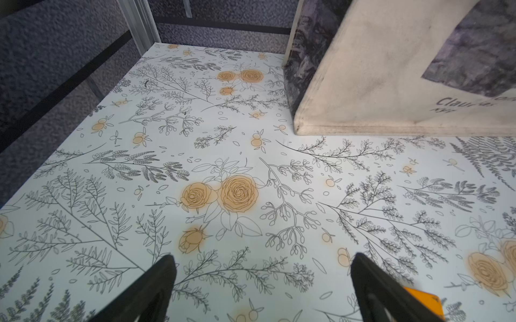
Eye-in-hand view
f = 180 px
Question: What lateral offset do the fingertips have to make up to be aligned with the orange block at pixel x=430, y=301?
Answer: Right: 12 centimeters.

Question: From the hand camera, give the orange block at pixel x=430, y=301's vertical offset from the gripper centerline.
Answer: Down: 5 centimeters.

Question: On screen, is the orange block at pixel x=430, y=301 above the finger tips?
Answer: No.

